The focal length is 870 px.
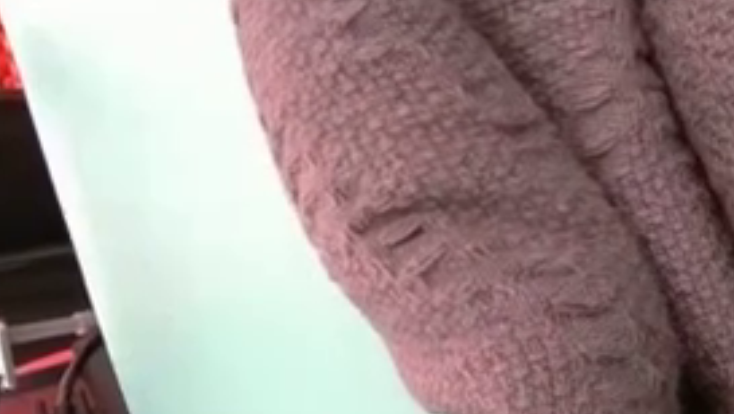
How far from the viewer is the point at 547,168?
10.2 centimetres

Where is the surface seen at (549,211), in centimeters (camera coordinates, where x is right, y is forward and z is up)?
(2.1, 9.9, 0.0)

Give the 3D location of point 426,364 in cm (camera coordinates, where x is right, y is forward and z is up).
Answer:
(0.7, 9.9, -1.8)

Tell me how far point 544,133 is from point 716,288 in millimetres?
28

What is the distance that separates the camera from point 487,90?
0.344ft

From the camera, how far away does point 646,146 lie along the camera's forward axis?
0.105m

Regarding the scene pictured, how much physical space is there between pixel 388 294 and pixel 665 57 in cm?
4.6

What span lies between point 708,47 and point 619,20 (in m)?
0.012

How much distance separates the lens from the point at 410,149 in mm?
102

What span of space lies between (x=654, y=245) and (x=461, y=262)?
0.079 ft

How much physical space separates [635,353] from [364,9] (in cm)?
5.2

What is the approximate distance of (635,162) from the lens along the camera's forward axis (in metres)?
0.105

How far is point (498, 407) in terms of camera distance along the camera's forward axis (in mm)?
89

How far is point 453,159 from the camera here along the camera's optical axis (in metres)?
0.101

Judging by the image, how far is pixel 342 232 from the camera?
4.11 inches

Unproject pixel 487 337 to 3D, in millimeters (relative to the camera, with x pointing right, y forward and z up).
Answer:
(13, 93, -14)

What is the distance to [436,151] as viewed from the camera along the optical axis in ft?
0.333
